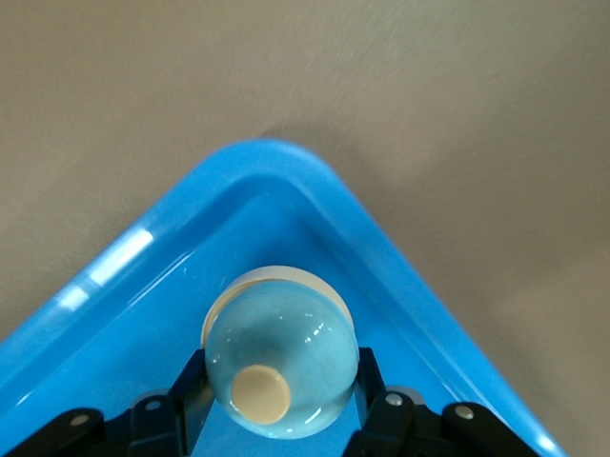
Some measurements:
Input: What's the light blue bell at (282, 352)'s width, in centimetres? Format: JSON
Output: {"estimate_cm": 5.6}
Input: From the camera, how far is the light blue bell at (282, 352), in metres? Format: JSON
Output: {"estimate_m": 0.122}
